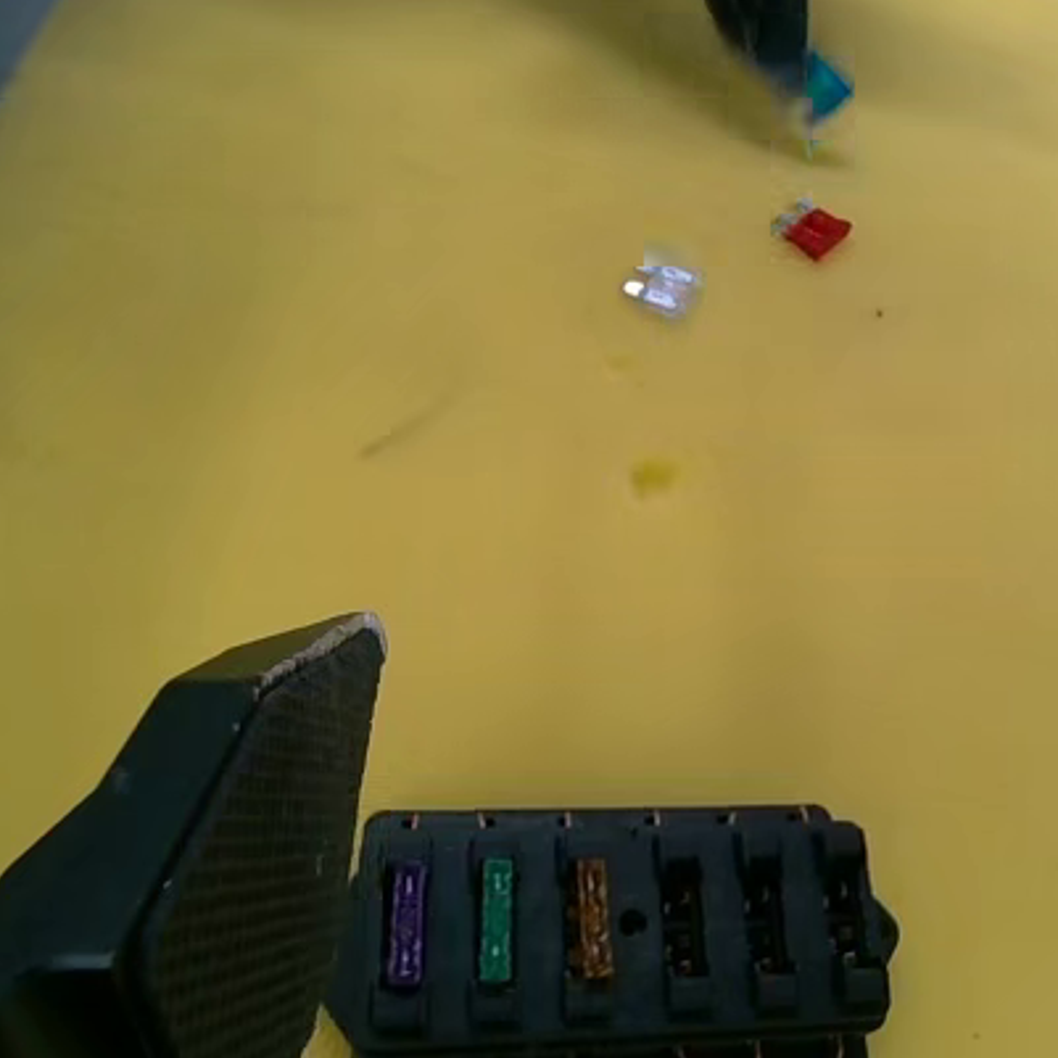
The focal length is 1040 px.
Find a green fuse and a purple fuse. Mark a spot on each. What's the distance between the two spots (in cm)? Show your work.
Green fuse: pixel (499, 871), depth: about 16.8 cm
Purple fuse: pixel (407, 943), depth: about 16.1 cm
Gap in the image plane: about 1.6 cm
Depth gap = 16.8 - 16.1 = 0.7 cm
Straight-line distance = sqrt(gap in the image plane^2 + depth gap^2) = sqrt(1.6^2 + 0.7^2) = 1.7 cm
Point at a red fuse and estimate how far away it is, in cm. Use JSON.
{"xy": [811, 230], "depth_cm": 30.0}
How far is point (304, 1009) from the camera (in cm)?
8.0
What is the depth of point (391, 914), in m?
0.164
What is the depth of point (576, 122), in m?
0.303
